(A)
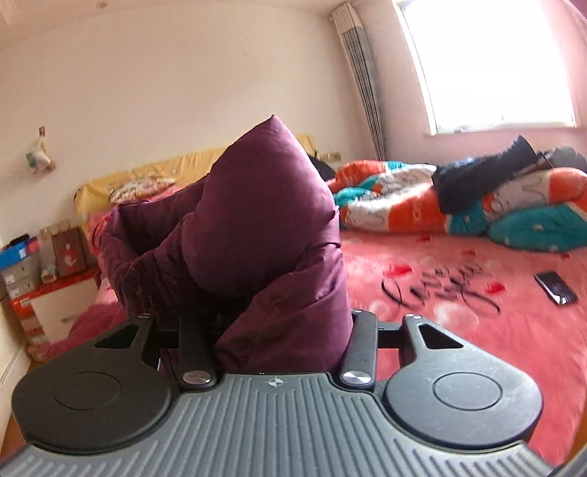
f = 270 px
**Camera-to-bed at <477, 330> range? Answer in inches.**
Around 12.3 in

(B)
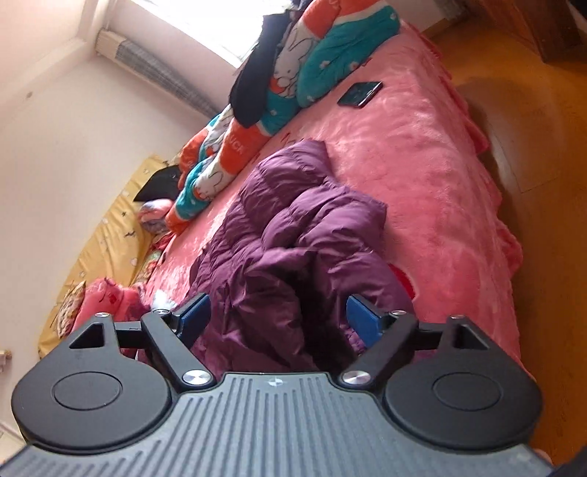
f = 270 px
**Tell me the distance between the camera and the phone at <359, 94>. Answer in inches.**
Around 16.0 in

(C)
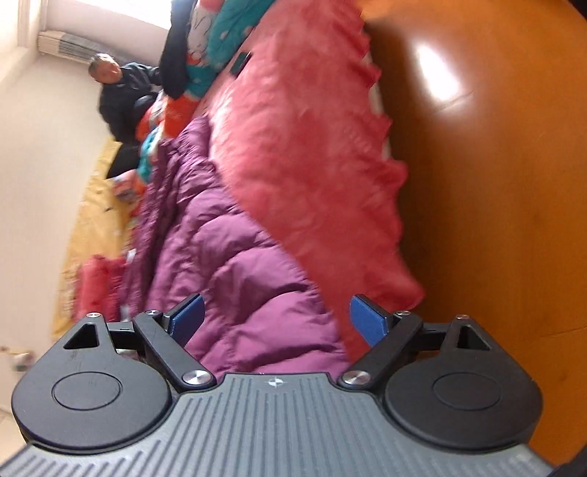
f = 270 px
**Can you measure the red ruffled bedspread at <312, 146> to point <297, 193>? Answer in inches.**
Around 3.8 in

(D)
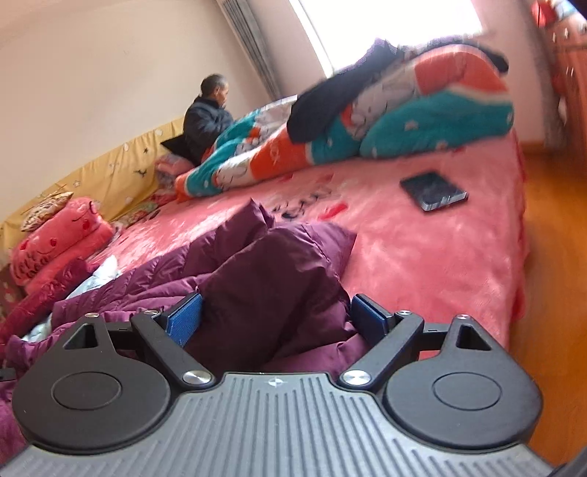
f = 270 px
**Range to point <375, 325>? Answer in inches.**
Around 4.1 in

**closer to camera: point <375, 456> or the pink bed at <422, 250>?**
Point <375, 456>

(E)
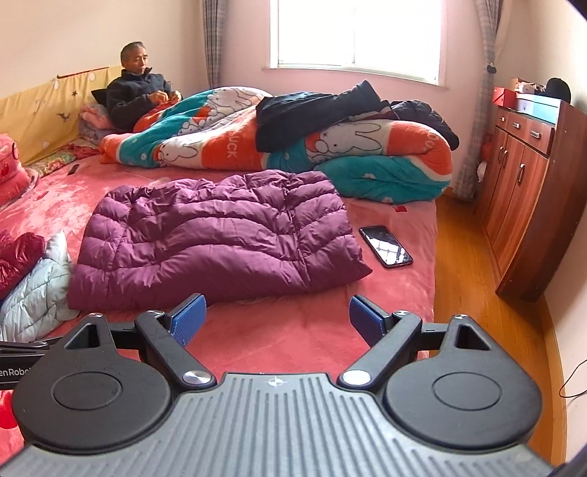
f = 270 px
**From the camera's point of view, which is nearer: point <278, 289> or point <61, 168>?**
Point <278, 289>

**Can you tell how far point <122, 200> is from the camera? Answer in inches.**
Around 16.7 in

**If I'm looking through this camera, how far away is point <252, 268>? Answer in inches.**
Around 12.4 in

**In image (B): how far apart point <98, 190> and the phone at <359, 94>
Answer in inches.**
Around 81.3 in

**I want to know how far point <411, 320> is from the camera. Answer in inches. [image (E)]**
Around 3.4 in

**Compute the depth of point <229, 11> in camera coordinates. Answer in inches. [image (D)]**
Around 72.5 in

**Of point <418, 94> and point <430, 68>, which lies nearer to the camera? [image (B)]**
Point <418, 94>

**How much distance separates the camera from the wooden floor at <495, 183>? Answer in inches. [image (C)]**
Around 19.8 in

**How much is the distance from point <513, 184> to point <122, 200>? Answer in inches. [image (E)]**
Around 69.1 in

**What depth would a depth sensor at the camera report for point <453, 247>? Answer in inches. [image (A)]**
Around 23.5 in

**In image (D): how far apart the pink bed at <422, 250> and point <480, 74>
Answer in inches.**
Around 17.4 in

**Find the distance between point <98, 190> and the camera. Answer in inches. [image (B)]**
Around 67.3 in

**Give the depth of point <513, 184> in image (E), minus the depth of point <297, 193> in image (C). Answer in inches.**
29.9 in

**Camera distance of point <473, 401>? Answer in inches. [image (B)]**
Around 1.7 in

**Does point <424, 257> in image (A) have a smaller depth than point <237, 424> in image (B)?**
No

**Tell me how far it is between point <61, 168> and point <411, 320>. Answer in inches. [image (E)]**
Around 65.4 in

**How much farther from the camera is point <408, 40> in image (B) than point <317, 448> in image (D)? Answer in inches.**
17.6 in

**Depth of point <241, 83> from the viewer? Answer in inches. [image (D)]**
Around 84.4 in

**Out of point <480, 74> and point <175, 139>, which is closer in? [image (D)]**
Point <480, 74>

